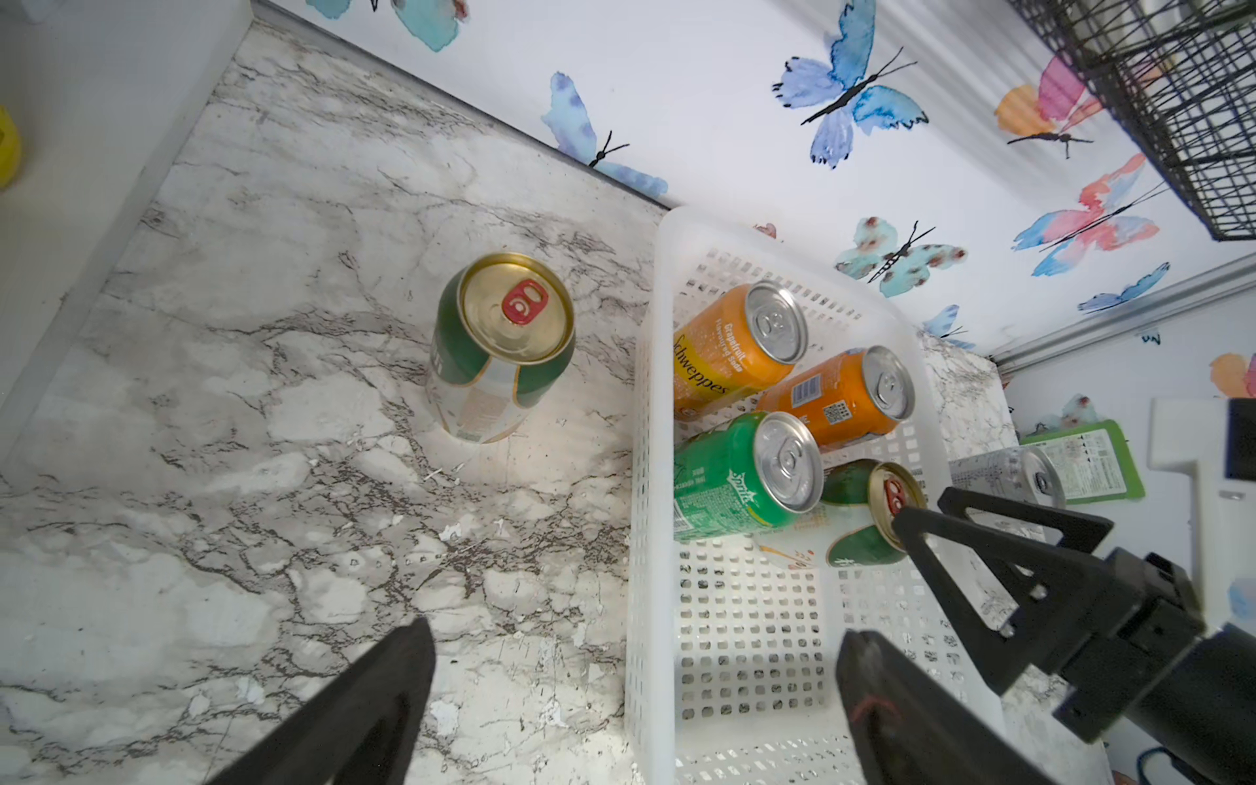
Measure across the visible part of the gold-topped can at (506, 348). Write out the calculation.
Actual size ≈ 6.1 cm
Edges: (433, 336), (569, 360)
Apparent size = √((569 − 433)² + (360 − 336)²) = 138 px
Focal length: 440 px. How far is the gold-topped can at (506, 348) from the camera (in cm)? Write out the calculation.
Depth = focal length × actual size ÷ apparent size = 440 × 6.1 ÷ 138 = 19.4 cm
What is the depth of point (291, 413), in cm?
24.2
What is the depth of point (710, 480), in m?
0.250
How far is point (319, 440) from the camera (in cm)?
24.5
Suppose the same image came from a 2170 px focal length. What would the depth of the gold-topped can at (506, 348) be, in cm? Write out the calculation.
Depth = focal length × actual size ÷ apparent size = 2170 × 6.1 ÷ 138 = 95.9 cm
